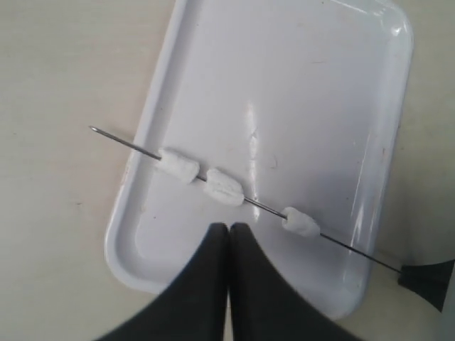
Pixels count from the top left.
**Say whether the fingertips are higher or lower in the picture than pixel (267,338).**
higher

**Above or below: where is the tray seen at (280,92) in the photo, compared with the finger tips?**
above

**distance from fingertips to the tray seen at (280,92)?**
177 mm

